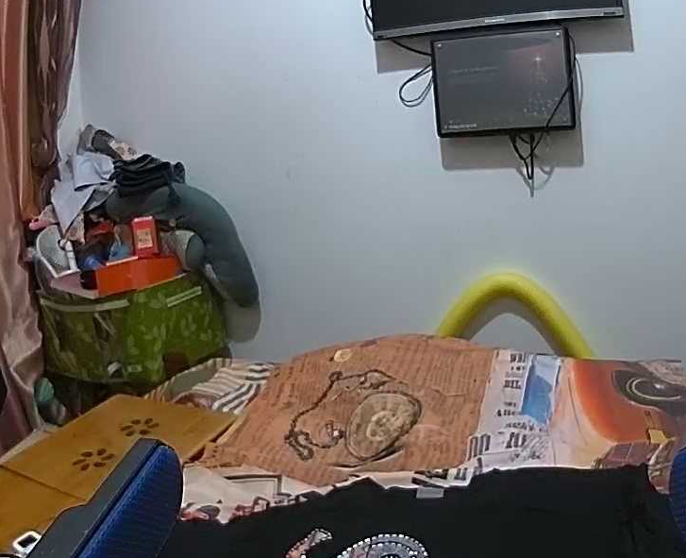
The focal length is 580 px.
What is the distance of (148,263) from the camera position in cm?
178.7

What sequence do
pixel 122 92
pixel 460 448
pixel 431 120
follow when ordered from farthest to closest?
pixel 122 92
pixel 431 120
pixel 460 448

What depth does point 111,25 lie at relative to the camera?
6.917 ft

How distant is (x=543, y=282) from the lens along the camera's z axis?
1.642 meters

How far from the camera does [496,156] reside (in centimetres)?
162.0

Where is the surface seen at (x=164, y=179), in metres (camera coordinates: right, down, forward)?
(-0.596, -0.325, 1.863)

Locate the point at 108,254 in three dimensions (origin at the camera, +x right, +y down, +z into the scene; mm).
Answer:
(-796, -83, 1864)

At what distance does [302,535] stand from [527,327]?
4.199 feet

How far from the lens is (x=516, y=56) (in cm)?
145.7

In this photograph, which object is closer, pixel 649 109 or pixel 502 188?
pixel 649 109

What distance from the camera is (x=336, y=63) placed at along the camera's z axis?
1.759 meters

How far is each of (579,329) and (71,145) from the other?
80.53 inches

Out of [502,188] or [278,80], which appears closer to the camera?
[502,188]

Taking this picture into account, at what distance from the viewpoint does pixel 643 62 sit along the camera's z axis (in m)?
1.381

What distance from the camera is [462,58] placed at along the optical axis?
4.989 feet

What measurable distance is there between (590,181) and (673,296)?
1.362 ft

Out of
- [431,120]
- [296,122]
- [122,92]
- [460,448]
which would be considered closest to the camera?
[460,448]

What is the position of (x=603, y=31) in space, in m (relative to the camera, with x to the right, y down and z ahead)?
(0.704, -0.697, 1.407)

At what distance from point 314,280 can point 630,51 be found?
48.24 inches

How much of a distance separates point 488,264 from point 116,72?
1626 millimetres

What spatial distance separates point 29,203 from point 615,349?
2113 mm

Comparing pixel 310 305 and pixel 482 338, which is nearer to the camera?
pixel 482 338

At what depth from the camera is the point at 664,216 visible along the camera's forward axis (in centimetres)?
145.2
